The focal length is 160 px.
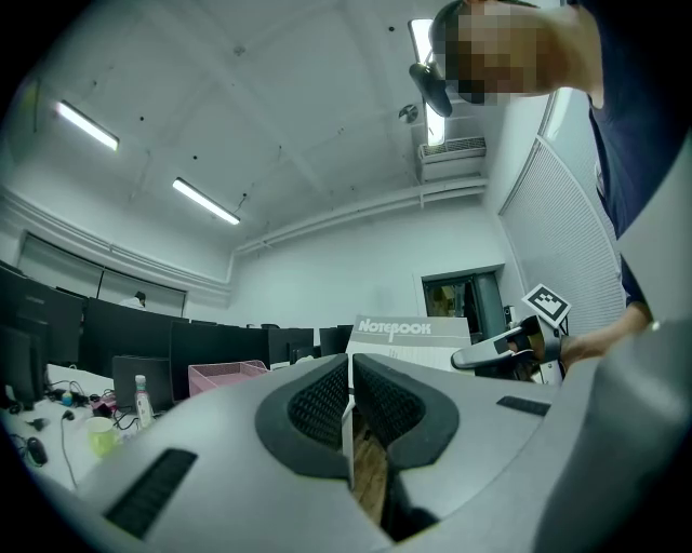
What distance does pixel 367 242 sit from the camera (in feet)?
8.389

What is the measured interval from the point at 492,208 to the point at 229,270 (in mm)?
4747

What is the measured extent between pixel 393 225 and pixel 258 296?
2.889m

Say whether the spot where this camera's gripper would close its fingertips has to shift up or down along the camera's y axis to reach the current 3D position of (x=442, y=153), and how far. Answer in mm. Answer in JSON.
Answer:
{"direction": "up", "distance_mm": 1580}

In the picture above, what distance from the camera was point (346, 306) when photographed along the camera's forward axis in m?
2.364

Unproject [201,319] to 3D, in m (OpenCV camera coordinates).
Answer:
(-3.046, 0.908, 2.701)

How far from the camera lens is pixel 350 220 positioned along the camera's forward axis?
110.64 inches

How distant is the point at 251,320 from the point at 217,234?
6.702ft

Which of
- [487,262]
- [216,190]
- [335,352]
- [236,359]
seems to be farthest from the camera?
[216,190]

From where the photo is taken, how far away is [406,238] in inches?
91.79

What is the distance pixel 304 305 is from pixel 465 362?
2649 millimetres

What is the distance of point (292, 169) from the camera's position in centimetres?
215.0

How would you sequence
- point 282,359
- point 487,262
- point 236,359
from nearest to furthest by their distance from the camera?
point 236,359 < point 282,359 < point 487,262

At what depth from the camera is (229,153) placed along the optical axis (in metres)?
1.685

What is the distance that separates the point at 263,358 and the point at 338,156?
251.4 centimetres

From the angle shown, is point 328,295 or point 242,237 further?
point 242,237

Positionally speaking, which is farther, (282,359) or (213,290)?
(213,290)

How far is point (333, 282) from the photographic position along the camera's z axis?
256.8 cm

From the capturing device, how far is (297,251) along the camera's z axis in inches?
120.69

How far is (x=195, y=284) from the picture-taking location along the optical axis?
8.366 ft

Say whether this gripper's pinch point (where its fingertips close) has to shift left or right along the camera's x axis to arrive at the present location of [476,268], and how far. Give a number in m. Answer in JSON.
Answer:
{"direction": "right", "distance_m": 1.698}

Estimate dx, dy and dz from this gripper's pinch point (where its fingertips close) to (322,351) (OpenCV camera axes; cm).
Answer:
(-22.2, 61.6, 124.8)

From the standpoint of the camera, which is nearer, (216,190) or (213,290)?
(216,190)

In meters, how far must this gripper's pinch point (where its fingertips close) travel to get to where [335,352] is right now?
1.612

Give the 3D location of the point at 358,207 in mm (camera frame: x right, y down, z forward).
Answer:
(166, -993, 2266)

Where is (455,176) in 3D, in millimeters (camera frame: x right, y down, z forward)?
(1588, -1458, 1910)

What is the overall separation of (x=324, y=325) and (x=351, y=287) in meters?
0.709
